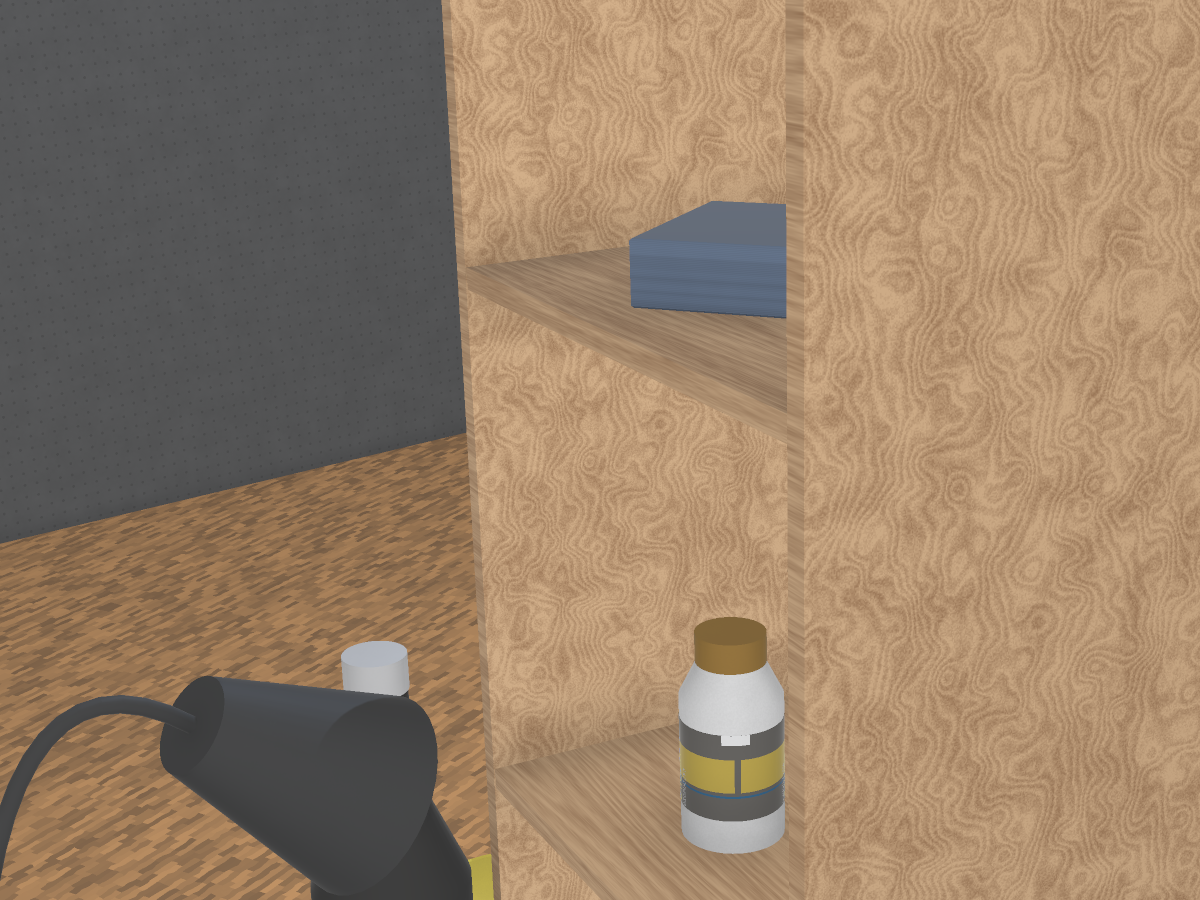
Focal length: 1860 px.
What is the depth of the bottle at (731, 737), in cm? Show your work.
Physical size ≈ 9.8 cm
Endpoints: (729, 617), (734, 853)
Size in the image = √((734 − 729)² + (853 − 617)²) = 236 px
Depth = focal length × physical size / size in the image = 1860 × 9.8 / 236 = 77.2 cm
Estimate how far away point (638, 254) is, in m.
0.697
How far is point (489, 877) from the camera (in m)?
1.180
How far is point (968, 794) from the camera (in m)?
0.623
